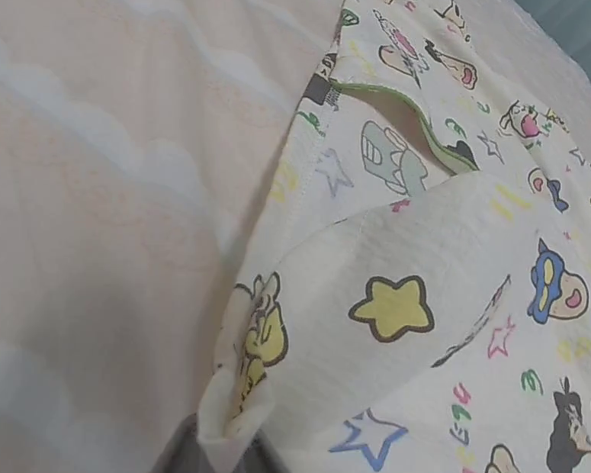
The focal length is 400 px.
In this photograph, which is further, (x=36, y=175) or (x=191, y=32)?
(x=191, y=32)

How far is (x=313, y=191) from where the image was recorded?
0.15 meters

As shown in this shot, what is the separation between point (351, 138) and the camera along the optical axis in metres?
0.18

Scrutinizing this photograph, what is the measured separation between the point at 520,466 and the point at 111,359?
16.9cm

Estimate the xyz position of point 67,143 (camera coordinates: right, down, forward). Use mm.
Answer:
(-72, -30, 110)

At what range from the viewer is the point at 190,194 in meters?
0.13

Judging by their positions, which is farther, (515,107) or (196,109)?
(515,107)

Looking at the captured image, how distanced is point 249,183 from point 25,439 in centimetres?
10.7

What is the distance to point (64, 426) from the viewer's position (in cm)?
7.9

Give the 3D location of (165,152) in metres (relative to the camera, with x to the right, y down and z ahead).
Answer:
(-0.044, -0.029, 0.129)

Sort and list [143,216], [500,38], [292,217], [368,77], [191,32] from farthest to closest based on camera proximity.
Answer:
[500,38] > [368,77] > [191,32] > [292,217] > [143,216]

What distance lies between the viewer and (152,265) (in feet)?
0.36

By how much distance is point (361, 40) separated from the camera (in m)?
0.24

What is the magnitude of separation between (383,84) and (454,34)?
19.1 centimetres

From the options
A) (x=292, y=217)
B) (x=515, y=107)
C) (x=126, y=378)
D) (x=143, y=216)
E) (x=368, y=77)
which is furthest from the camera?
(x=515, y=107)

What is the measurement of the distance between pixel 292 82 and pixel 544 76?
0.65 metres

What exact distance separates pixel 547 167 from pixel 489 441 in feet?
0.84

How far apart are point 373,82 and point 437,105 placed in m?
0.06

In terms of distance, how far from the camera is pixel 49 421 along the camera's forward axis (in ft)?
0.25

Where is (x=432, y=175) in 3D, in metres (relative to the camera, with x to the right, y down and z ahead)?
(0.074, -0.032, 0.209)

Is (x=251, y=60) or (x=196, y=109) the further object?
(x=251, y=60)

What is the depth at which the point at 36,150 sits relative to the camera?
103mm

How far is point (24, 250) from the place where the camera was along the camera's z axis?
9.0 cm
